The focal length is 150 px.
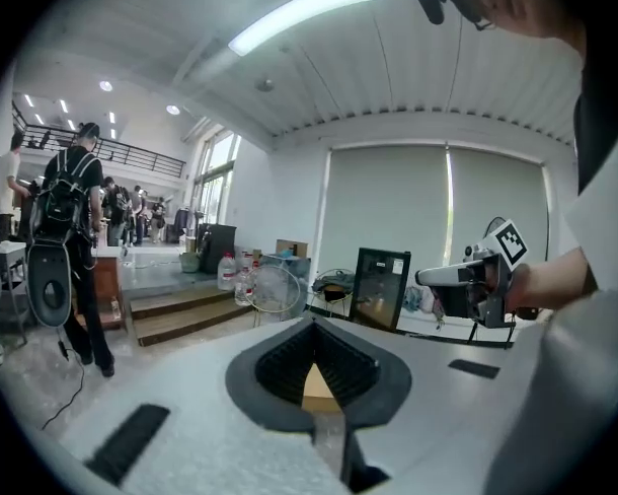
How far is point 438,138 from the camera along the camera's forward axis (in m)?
1.348

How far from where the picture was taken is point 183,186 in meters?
5.227

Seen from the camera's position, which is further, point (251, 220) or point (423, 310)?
point (251, 220)

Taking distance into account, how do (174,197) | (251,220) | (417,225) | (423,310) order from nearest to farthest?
1. (423,310)
2. (417,225)
3. (251,220)
4. (174,197)

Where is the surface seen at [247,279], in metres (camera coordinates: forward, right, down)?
(1.927, -0.809, 0.425)

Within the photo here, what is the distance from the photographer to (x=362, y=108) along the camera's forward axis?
5.184 ft

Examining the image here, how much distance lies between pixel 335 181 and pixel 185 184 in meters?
6.695

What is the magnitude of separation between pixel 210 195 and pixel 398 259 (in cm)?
544.4

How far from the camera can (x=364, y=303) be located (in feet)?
3.724

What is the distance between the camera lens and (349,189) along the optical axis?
216.0 cm

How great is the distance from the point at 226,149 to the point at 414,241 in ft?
18.597

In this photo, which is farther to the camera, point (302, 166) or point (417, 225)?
point (302, 166)

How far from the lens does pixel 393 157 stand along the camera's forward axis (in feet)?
5.988

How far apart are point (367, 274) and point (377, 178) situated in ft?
5.099

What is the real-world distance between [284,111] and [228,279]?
8.734 ft

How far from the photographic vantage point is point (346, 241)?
2153 mm

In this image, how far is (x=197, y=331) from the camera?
1.309m

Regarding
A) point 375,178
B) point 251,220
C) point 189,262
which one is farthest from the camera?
point 251,220

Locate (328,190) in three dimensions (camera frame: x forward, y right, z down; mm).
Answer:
(2323, 313, -914)

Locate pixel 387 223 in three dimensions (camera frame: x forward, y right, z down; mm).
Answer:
(1894, 1054, -317)

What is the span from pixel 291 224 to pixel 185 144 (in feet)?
23.280

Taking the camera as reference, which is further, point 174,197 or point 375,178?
point 174,197

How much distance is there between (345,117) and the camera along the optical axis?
1.830m
